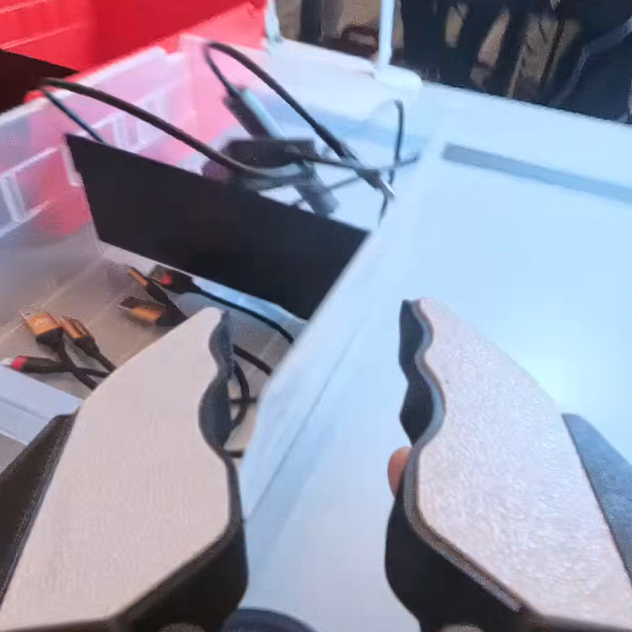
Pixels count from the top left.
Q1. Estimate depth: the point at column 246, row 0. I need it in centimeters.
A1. 50.4 centimeters

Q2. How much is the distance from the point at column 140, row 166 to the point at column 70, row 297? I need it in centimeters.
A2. 10.7 centimeters

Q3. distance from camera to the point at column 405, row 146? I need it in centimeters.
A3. 54.2 centimeters

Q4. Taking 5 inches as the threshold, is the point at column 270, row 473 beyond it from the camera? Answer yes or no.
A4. yes

